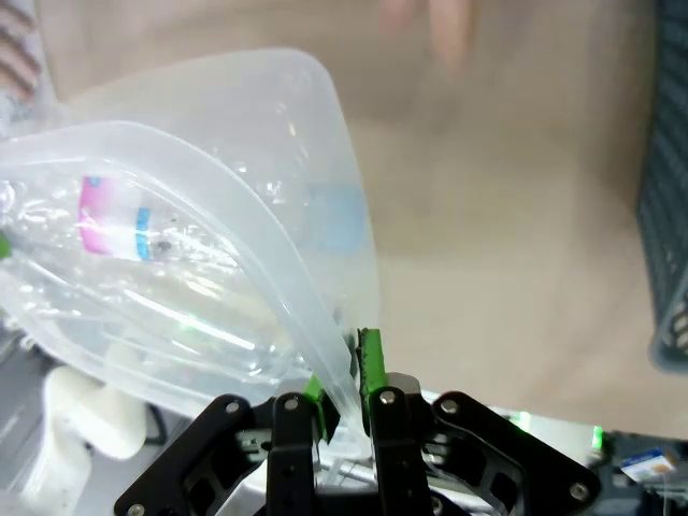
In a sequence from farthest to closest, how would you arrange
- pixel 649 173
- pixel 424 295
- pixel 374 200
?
pixel 424 295 > pixel 374 200 > pixel 649 173

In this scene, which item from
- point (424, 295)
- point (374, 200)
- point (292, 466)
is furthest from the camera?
point (424, 295)

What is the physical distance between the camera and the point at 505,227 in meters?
0.286

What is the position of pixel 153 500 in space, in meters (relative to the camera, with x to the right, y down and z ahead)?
(-0.045, 0.055, 0.072)

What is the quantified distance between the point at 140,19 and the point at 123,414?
647 millimetres

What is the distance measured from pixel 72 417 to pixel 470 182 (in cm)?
78.2

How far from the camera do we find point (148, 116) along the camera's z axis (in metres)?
0.341

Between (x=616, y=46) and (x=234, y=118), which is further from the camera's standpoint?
(x=234, y=118)

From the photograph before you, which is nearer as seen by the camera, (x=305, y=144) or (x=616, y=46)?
(x=616, y=46)

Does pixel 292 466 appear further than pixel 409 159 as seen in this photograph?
No

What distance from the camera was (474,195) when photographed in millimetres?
280

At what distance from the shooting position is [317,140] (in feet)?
0.928

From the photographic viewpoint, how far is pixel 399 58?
235mm

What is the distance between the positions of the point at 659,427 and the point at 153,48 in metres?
0.720

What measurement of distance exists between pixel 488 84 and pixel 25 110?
0.604 meters

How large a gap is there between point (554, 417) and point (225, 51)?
532 mm

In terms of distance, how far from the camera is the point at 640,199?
217 millimetres

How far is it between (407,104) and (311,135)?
0.249 ft

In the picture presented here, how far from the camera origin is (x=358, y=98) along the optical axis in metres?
0.265

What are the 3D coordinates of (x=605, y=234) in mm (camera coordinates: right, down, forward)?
(200, -24, 252)

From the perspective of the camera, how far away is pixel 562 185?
245 millimetres

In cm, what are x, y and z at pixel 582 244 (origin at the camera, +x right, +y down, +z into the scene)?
(18.6, -1.7, 26.7)

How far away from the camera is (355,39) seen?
236 millimetres
